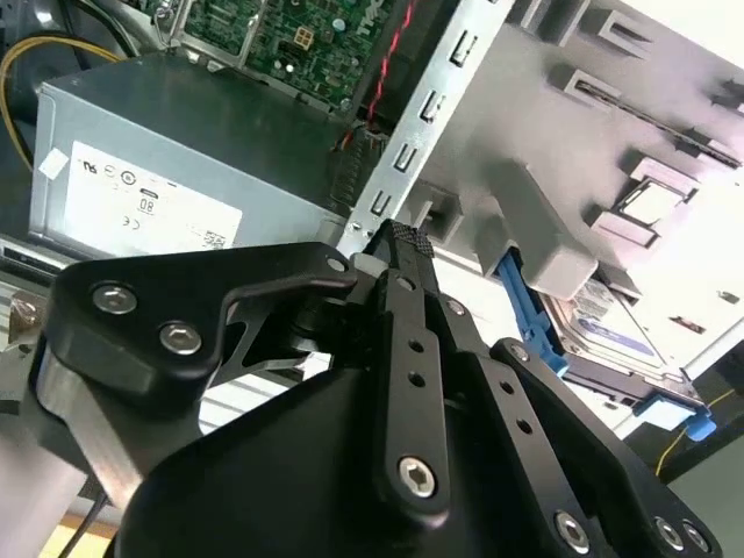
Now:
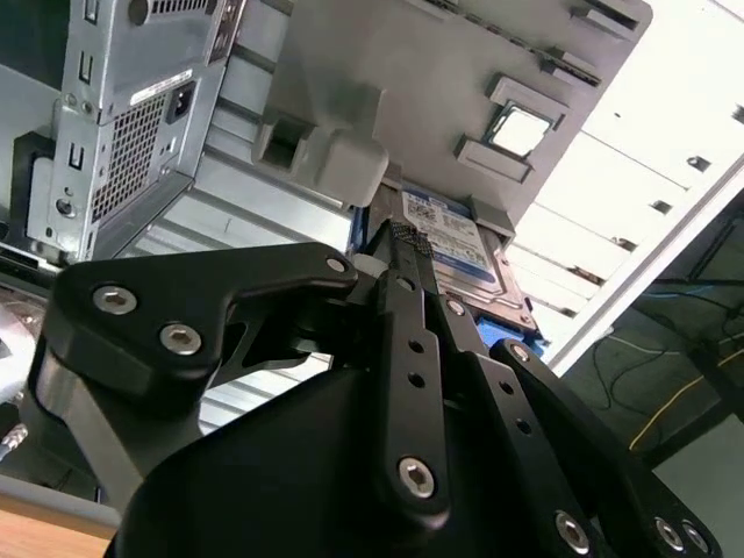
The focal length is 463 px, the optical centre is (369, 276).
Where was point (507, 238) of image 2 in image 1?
[635, 300]
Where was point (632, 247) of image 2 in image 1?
[735, 300]
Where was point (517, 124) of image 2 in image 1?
[651, 197]
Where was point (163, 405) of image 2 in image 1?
on the gripper
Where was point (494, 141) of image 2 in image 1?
[625, 211]
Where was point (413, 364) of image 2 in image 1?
on the gripper
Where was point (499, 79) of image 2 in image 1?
[641, 159]
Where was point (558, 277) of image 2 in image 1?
[663, 327]
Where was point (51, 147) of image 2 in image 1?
hidden
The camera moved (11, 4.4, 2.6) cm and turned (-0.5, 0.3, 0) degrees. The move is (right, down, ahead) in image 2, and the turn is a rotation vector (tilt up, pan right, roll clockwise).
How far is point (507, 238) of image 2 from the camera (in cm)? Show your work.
Same point in image 1: (635, 300)
Lens distortion: small
Without the rotation = (635, 300) rotated by (0.5, -0.3, 0) degrees = (632, 296)
Shift in x = 632 − 507 = 125 px
Pixels from centre = 632 − 369 = 263 px
Depth = (focal length × move right − pixels from centre × move ahead) / shift = (463 × 11 − 263 × 2.6) / 125 = (5093 − 683.8) / 125 = 4409.2 / 125 = 35.3 cm
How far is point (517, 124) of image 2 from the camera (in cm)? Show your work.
Same point in image 1: (651, 197)
Lens distortion: small
Without the rotation = (651, 197) rotated by (0.5, -0.3, 0) degrees = (648, 193)
Shift in x = 648 − 517 = 131 px
Pixels from centre = 648 − 369 = 279 px
Depth = (focal length × move right − pixels from centre × move ahead) / shift = (463 × 11 − 279 × 2.6) / 131 = (5093 − 725.4) / 131 = 4367.6 / 131 = 33.3 cm
